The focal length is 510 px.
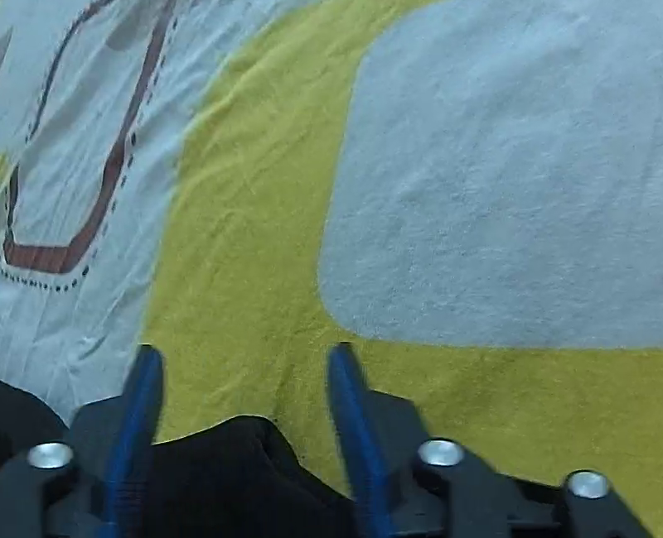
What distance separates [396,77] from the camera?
5.50 inches

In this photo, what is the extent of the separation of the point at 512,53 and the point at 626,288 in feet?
0.213

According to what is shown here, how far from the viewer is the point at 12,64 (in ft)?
1.547

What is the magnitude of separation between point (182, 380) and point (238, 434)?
0.119ft

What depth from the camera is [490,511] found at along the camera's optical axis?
69 mm

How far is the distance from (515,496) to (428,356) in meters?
0.045

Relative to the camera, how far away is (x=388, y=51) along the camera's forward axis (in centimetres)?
14.3

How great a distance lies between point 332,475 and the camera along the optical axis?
0.125 meters

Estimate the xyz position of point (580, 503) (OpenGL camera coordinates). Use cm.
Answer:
(4.2, -3.8, -7.0)

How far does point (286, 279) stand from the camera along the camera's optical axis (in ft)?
0.489

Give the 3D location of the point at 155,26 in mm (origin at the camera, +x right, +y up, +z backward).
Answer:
(-93, 133, -245)

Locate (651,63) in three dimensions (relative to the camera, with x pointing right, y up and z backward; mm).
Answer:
(77, 44, -95)

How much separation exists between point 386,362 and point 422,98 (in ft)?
0.230

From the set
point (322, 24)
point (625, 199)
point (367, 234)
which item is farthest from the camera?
point (322, 24)

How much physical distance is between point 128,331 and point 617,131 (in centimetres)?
18.2

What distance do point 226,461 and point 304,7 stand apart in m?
0.157

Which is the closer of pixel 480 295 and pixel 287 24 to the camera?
pixel 480 295

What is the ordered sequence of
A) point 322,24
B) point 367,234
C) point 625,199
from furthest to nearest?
point 322,24, point 367,234, point 625,199

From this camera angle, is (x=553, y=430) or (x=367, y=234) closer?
(x=553, y=430)

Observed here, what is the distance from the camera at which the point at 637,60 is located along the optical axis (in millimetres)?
97

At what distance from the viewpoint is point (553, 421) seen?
0.318 feet

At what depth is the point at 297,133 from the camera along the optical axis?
0.159 meters
